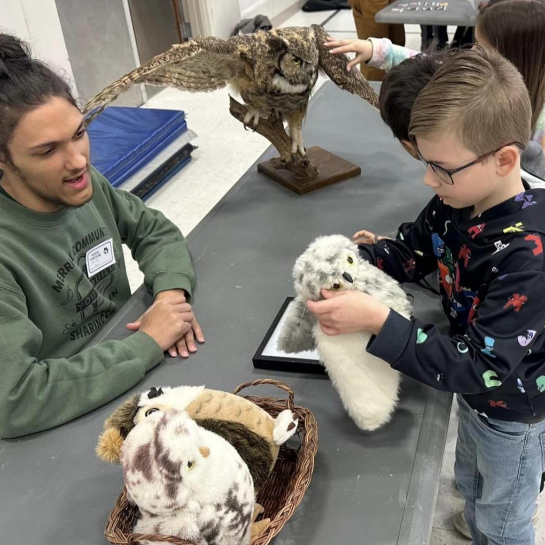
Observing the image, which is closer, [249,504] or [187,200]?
[249,504]

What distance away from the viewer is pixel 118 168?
316cm

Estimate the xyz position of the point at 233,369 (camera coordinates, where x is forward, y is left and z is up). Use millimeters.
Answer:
(1184, 75, -185)

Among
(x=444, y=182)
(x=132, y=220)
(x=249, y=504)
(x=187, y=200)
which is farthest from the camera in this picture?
(x=187, y=200)

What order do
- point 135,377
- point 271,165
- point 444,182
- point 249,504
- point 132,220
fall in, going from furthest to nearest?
point 271,165 → point 132,220 → point 135,377 → point 444,182 → point 249,504

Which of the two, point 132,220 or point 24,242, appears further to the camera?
point 132,220

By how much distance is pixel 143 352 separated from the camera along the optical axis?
3.89ft

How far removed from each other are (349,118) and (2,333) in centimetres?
160

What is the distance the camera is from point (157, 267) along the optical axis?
143 centimetres

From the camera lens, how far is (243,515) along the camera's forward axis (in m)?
0.79

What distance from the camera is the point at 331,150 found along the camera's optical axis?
6.73 ft

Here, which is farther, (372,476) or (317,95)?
(317,95)

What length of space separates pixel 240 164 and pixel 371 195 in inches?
81.8

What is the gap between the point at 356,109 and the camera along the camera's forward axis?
236 cm

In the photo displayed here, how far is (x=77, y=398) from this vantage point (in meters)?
1.10

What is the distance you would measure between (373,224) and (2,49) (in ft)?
3.03

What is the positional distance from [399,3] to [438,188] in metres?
2.88

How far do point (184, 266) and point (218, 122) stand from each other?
3.05 meters

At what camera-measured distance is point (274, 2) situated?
640 cm

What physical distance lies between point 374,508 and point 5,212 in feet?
2.80

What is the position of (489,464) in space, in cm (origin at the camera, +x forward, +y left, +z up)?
(111, -38, -34)

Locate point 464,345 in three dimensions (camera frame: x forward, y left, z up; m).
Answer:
(0.93, -0.28, -0.11)

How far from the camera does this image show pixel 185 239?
1.61 m
